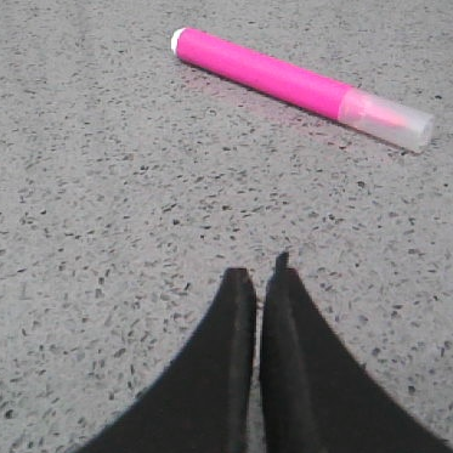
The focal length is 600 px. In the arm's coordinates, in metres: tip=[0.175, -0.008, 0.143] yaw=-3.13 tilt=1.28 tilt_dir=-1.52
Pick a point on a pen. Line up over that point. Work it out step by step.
Pen: pixel (363, 111)
Going straight down, the gripper lands at: (270, 425)
Offset right in the image ~ 0.038 m
Offset up in the image ~ 0.123 m
Image right, in the arm's axes = (cos(yaw), sin(yaw)) = (cos(-3.13), sin(-3.13)) = (-1.000, -0.012)
Image up, in the arm's axes = (-sin(yaw), cos(yaw)) = (0.012, -1.000)
Move = offset right * image right + offset up * image up = 0.038 * (-1.000, -0.012) + 0.123 * (0.012, -1.000) = (-0.037, -0.123) m
Goal = tip + move = (0.175, -0.008) + (-0.037, -0.123) = (0.138, -0.131) m
Distance to move = sqrt((-0.037)**2 + (-0.123)**2) = 0.128 m
Already lined up (within 0.02 m)? 0.128 >= 0.02, so no
